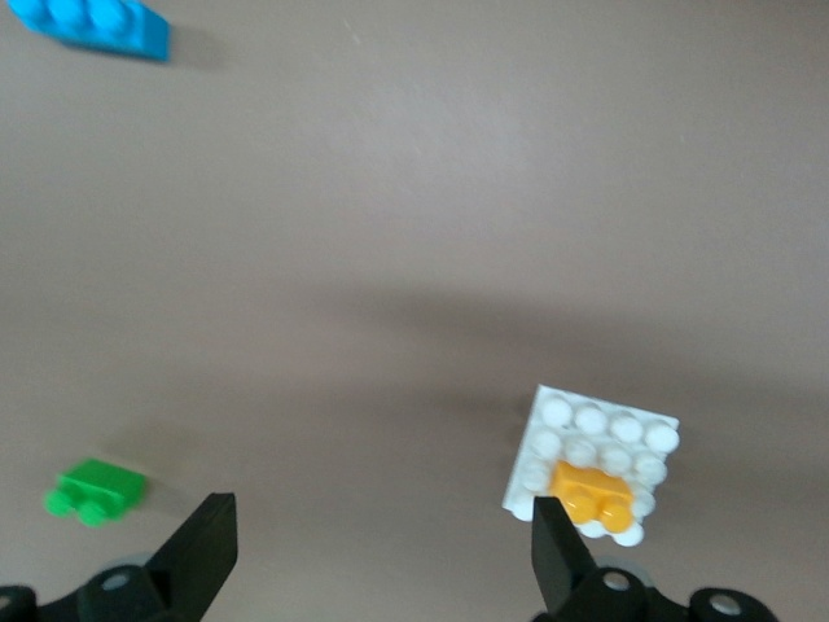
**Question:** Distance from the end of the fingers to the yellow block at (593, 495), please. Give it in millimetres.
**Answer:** That's about 316 mm.

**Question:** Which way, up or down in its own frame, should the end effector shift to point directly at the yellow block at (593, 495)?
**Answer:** It's down in the gripper's frame.

